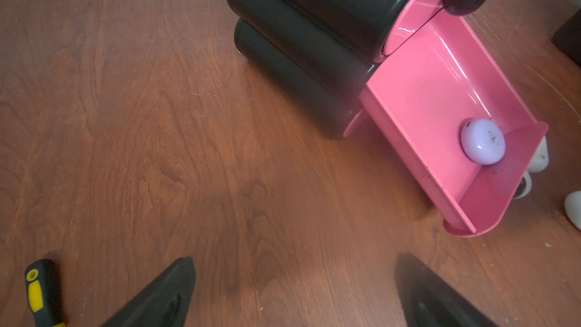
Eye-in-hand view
How far away along the pointing direction is the yellow-and-black screwdriver seen at (44,270) from the gripper fingertips? [m] Tell me briefly. The yellow-and-black screwdriver seen at (44,270) is 0.057m ahead.
Before approaching the yellow-and-black screwdriver seen at (44,270), how far must I move horizontally and vertically to be lined up? [m] Tell me briefly. Correction is 0.222m to the left and 0.092m down.
